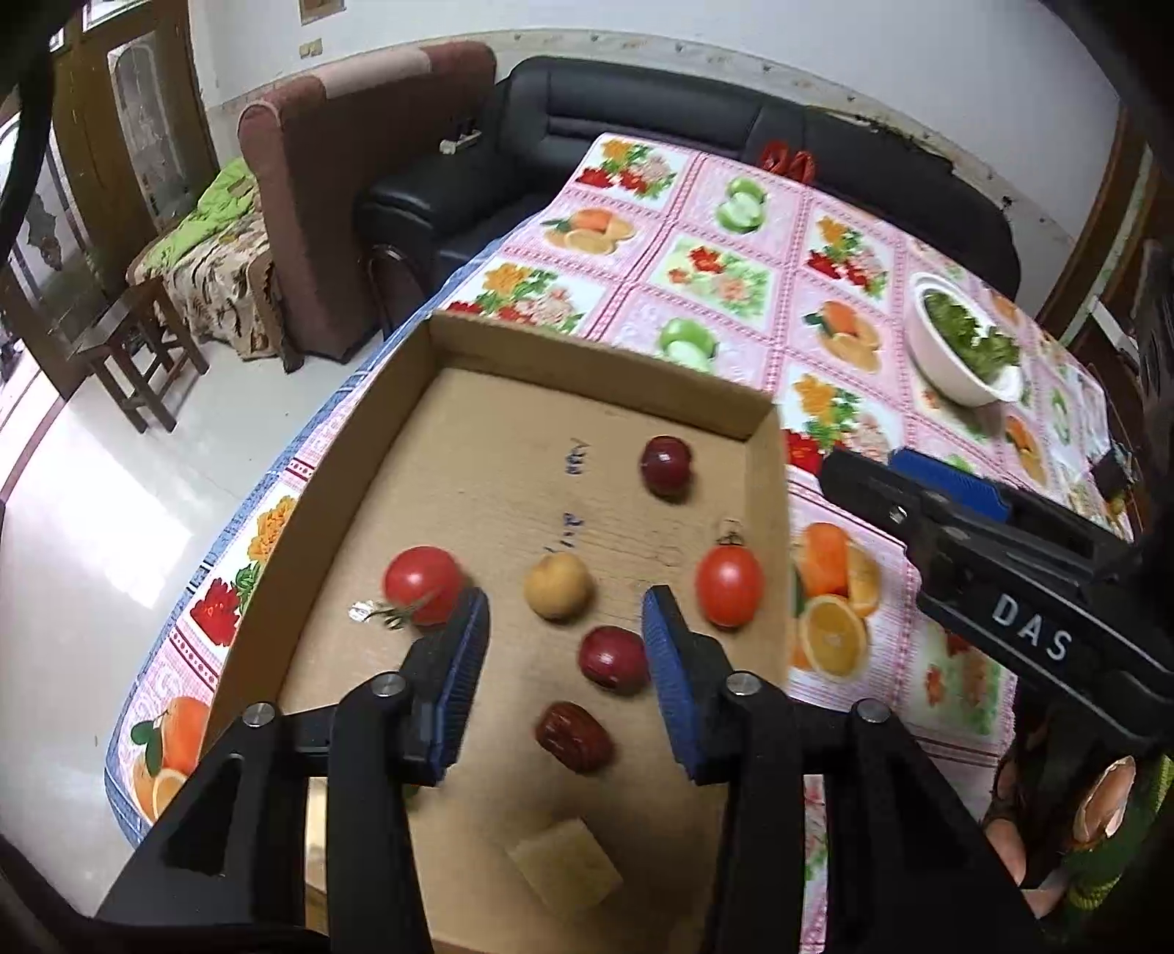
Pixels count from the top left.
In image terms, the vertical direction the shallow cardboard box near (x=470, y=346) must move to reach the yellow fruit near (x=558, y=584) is down.
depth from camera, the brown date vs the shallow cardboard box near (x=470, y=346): closer
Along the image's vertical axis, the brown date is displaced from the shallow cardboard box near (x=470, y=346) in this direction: down.
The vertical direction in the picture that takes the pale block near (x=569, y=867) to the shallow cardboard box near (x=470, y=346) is up.
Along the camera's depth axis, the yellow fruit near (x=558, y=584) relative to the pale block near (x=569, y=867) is farther.
